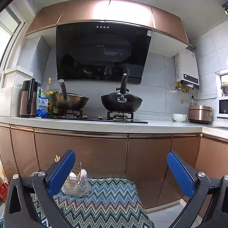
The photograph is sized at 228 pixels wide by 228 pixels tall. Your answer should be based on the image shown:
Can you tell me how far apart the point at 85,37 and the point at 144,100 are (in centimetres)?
90.1

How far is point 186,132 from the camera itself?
1.988ft

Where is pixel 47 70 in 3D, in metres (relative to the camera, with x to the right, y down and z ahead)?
(-0.810, -0.526, 1.054)

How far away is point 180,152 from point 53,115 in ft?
3.63

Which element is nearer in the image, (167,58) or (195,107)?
(195,107)

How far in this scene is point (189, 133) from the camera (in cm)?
61.6

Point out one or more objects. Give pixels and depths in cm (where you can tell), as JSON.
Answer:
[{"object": "zigzag-patterned cloth", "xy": [105, 205], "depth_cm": 34.3}, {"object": "white counter", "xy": [101, 125], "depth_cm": 54.6}, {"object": "clear utensil holder", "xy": [76, 183]}, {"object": "rice cooker", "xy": [200, 114], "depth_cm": 91.3}]

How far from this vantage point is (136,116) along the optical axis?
1165mm

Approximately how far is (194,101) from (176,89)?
1.207 ft

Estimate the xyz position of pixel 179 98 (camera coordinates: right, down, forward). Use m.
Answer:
(0.846, -0.210, 1.210)

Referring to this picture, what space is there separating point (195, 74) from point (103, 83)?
1203 millimetres

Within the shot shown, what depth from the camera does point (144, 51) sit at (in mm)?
868

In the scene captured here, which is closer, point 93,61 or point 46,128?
point 46,128

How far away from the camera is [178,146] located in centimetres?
60.8

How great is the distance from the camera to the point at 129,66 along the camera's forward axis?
981mm

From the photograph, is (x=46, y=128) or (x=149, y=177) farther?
(x=149, y=177)

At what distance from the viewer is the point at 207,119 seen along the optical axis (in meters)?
0.86

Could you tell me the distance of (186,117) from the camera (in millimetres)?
1028
